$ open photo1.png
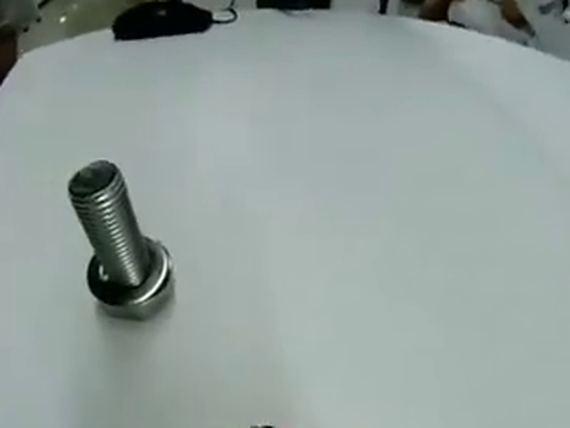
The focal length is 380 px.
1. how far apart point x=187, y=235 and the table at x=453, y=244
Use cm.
approx. 15.5 centimetres
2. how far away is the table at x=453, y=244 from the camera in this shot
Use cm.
approx. 21.2 centimetres
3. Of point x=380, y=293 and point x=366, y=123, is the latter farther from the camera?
yep
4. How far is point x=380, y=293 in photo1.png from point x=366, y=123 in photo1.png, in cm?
approx. 15.6 centimetres
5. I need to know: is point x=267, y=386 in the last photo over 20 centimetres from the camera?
nope
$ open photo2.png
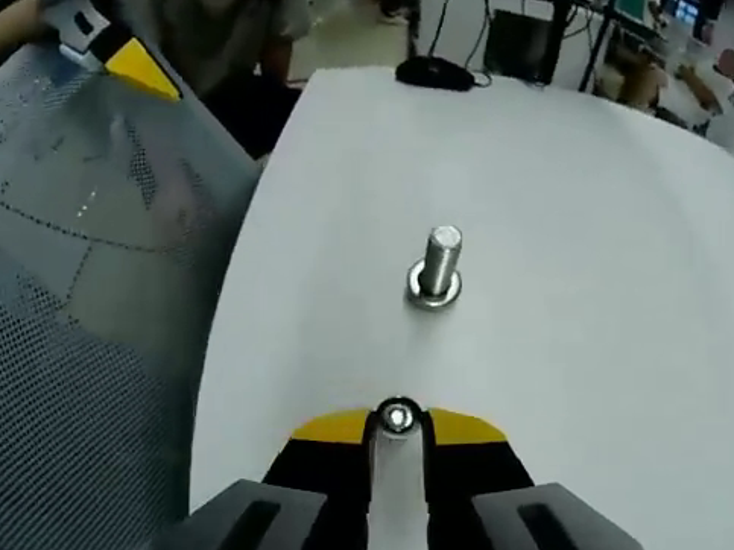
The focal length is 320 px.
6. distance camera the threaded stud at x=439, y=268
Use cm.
approx. 18.7 centimetres
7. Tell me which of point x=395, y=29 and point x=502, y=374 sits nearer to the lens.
point x=502, y=374
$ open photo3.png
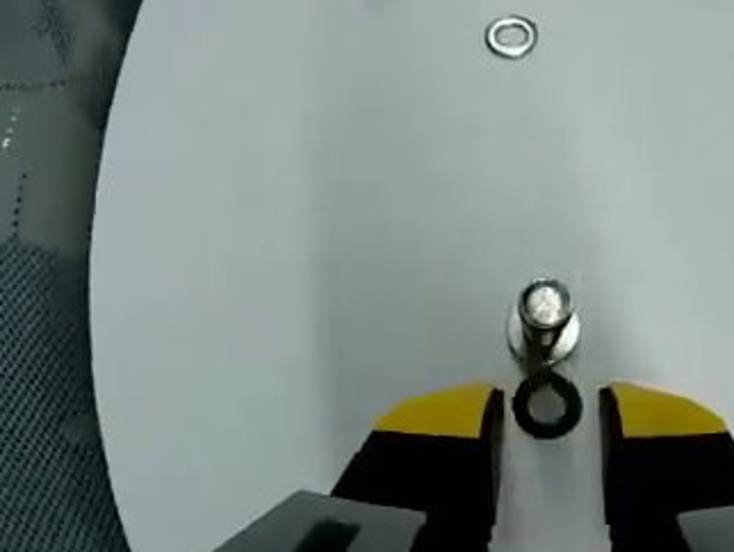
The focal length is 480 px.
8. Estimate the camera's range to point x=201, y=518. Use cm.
approx. 16.1 centimetres
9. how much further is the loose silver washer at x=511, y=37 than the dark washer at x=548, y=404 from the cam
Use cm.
approx. 3.1 centimetres
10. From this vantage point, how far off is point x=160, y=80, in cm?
approx. 21.1 centimetres
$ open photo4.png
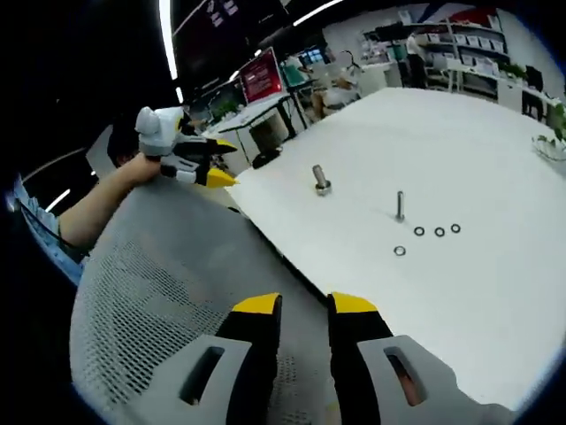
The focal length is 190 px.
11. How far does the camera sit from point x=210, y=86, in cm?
approx. 376.6 centimetres
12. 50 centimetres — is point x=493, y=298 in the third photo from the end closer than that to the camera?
yep
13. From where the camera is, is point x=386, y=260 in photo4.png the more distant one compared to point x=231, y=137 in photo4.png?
nope
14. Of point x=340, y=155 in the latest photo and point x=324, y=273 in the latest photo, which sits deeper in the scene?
point x=340, y=155 in the latest photo
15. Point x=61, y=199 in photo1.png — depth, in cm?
approx. 20.3 centimetres
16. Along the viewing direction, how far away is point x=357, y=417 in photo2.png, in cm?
approx. 10.0 centimetres
